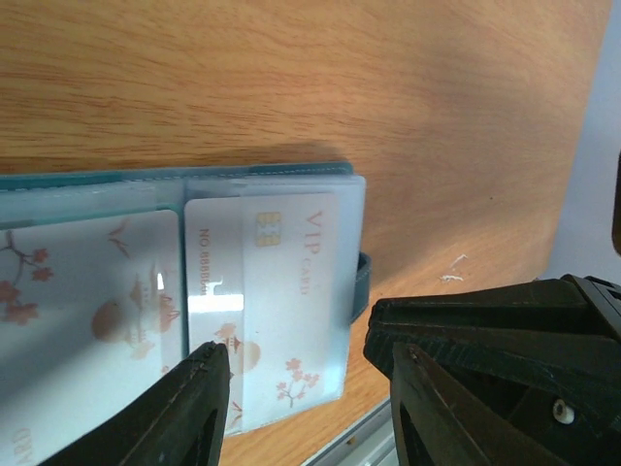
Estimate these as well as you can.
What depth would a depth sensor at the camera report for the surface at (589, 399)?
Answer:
10.7 cm.
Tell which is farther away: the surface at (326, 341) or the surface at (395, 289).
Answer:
The surface at (395, 289).
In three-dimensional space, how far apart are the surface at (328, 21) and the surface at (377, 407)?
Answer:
24.6 cm.
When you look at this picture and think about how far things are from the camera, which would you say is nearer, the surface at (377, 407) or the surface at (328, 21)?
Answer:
The surface at (328, 21).
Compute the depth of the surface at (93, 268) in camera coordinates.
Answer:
9.2 cm.
